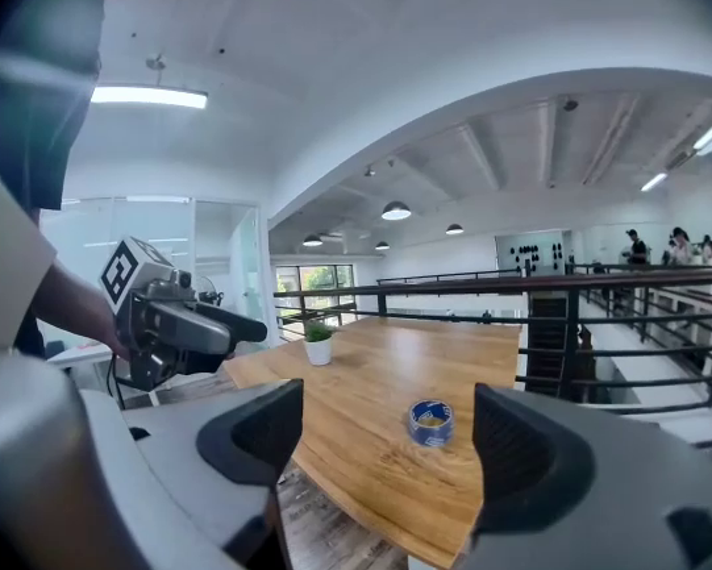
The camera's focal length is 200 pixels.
Tell me how far into the scene the surface at (354, 436) sits, measured from the camera. Use metres.
0.34 metres or so.
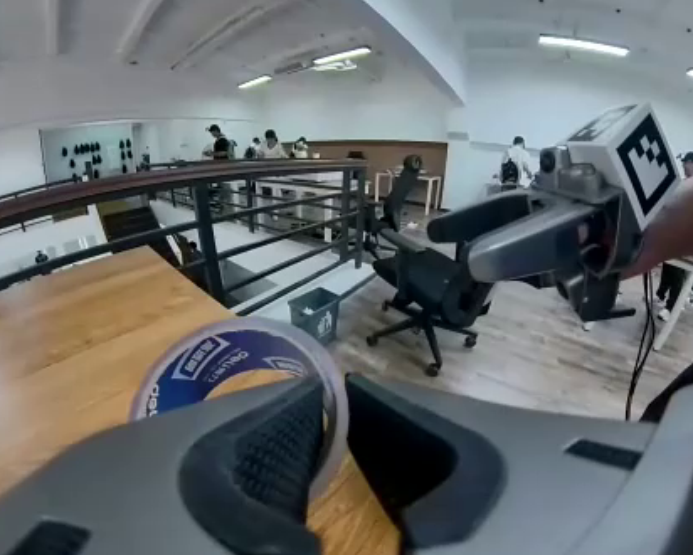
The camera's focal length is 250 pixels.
Tell me how far into the scene the surface at (350, 189) sits, measured from the camera. Use metres.
1.89 metres or so.
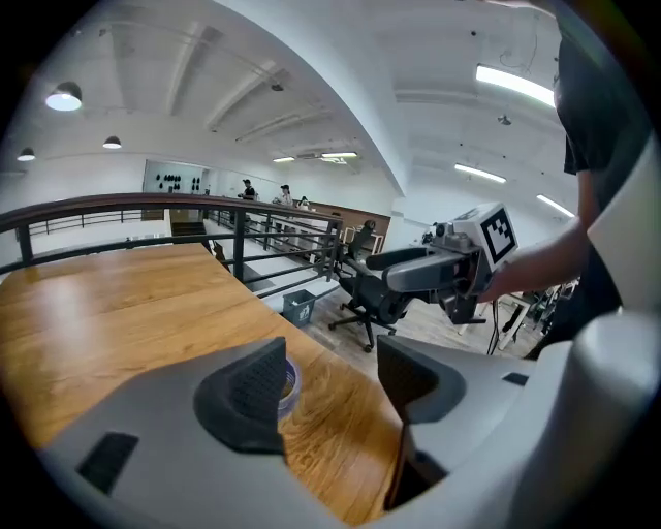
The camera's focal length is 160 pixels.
Tell me how far into the scene the surface at (259, 136) sits, measured from the camera. Use metres.
4.15 metres or so.
